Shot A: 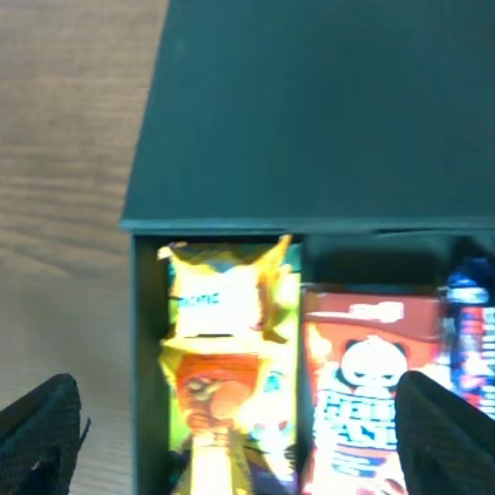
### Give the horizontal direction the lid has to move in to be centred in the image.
left

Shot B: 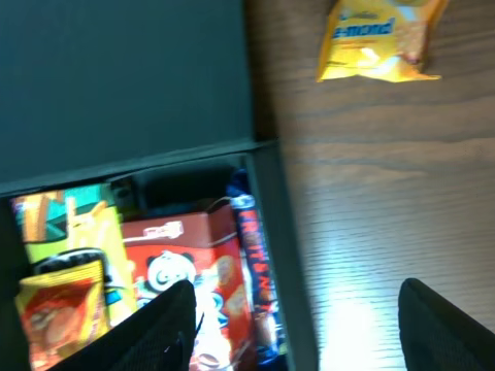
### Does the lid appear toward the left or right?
left

